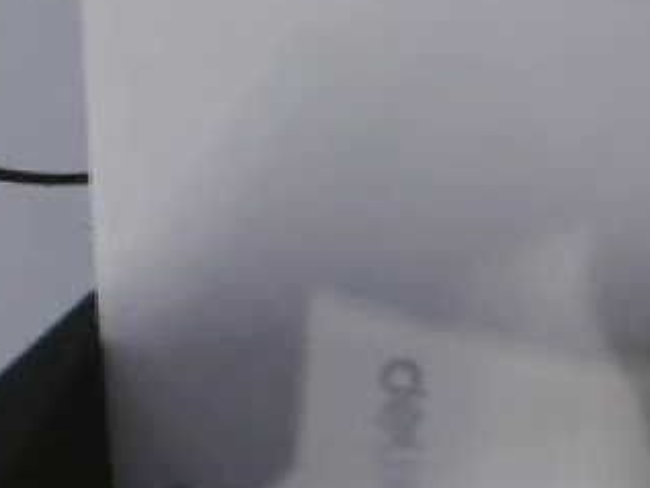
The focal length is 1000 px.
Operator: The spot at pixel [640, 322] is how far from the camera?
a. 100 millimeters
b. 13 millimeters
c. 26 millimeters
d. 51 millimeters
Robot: a.
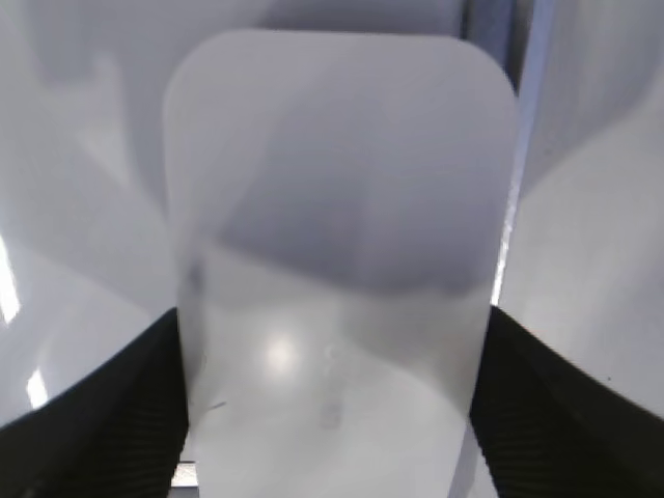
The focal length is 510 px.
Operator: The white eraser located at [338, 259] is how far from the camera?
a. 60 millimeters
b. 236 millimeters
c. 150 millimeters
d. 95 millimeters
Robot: d.
